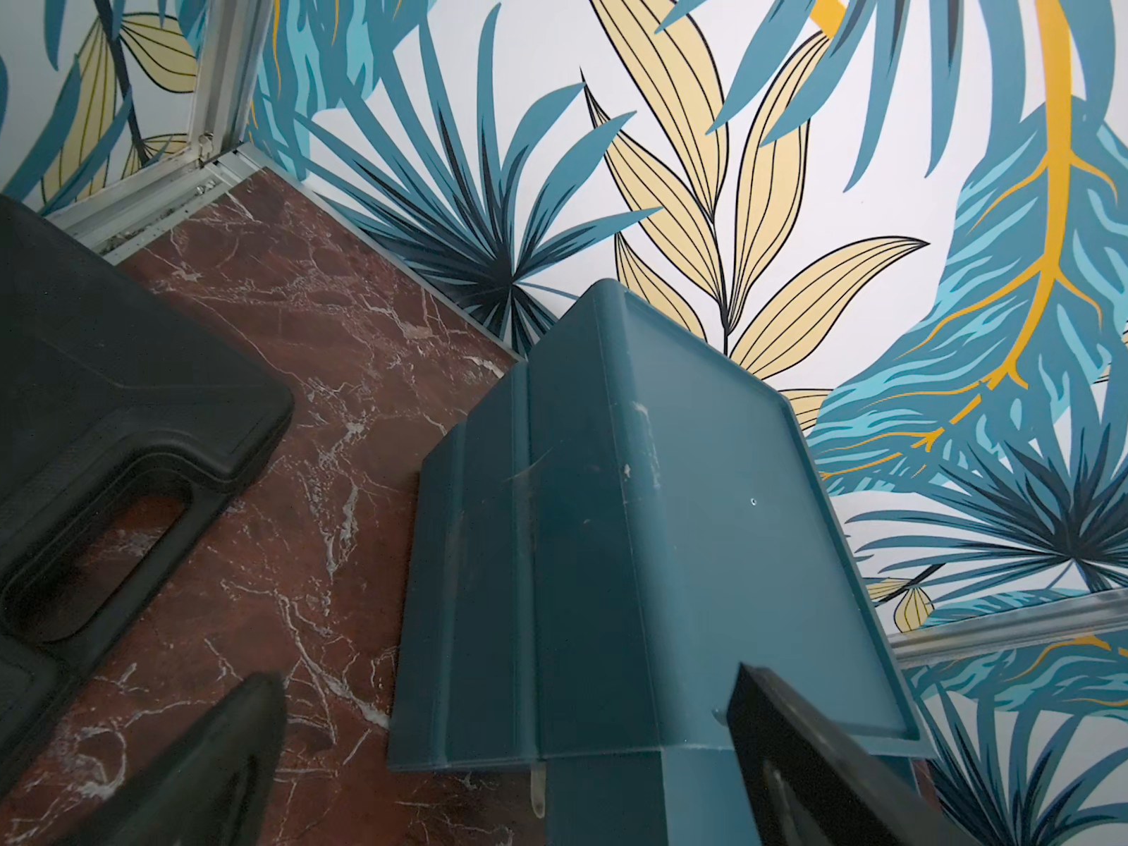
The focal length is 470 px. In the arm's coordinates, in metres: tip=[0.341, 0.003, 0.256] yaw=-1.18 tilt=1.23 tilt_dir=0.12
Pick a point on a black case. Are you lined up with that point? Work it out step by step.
Black case: at (32, 395)
Going straight down, the gripper lands at: (225, 770)
Gap right in the image ≈ -0.139 m
Gap up in the image ≈ 0.124 m
Image right, in the arm's axes = (cos(yaw), sin(yaw)) = (cos(-1.18), sin(-1.18)) = (0.381, -0.925)
Image up, in the arm's axes = (-sin(yaw), cos(yaw)) = (0.925, 0.381)
Move = gap right · image right + gap up · image up = -0.139 · (0.381, -0.925) + 0.124 · (0.925, 0.381) = (0.062, 0.176) m
Target = tip + move = (0.341, 0.003) + (0.062, 0.176) = (0.403, 0.179) m
Distance to move = √(0.062² + 0.176²) = 0.187 m
Lined up (within 0.02 m)? 0.187 ≥ 0.02, so no
